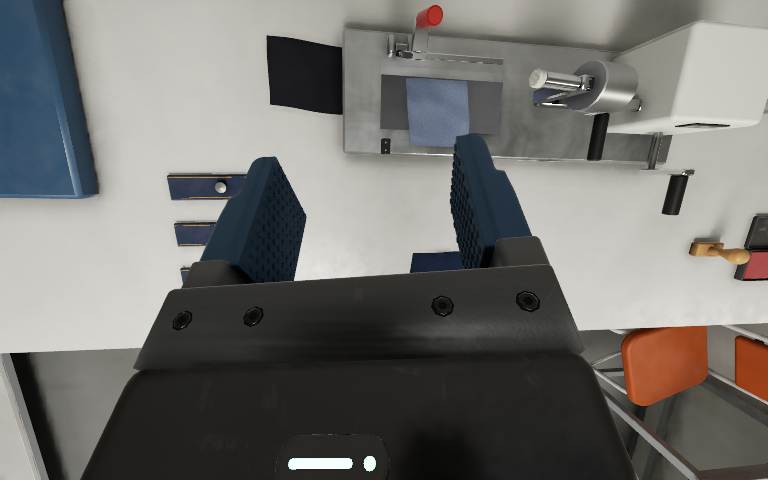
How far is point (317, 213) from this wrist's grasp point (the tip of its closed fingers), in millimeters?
408

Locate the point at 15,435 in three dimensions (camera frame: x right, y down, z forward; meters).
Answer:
(-1.558, 0.827, 1.229)

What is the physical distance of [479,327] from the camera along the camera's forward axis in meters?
0.059

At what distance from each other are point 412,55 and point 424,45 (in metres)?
0.015

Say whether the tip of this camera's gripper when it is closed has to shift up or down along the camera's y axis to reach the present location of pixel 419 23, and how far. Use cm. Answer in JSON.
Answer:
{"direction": "up", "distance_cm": 18.9}

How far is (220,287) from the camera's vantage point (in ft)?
0.241

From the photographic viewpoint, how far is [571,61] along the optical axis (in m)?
0.479

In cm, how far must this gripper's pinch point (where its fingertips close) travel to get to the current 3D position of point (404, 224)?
41.7

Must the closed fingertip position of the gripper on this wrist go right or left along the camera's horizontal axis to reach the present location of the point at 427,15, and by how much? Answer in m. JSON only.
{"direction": "right", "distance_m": 0.044}

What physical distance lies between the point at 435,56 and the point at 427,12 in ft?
0.497

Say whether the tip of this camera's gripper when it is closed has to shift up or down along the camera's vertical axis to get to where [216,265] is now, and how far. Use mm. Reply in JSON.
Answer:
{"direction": "down", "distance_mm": 33}

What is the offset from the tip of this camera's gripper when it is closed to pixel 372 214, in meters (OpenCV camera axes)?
(-0.015, -0.021, 0.403)

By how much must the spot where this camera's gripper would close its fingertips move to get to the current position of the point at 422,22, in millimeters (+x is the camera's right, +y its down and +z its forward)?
(42, -181, 148)

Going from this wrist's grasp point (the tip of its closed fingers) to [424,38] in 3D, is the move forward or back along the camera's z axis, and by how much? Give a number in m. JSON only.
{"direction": "forward", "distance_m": 0.178}

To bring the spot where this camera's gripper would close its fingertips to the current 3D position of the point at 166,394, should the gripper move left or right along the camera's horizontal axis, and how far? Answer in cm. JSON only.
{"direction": "left", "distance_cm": 3.8}

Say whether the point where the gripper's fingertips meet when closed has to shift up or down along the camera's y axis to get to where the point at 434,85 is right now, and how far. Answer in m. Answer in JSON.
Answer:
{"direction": "up", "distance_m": 0.220}

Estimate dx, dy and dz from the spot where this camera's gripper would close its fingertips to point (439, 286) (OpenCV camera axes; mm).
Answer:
(18, 36, -63)

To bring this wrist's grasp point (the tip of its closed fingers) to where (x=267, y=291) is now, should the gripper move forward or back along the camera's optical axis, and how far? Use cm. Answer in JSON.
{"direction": "back", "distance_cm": 5.8}

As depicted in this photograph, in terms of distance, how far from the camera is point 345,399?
0.054 metres
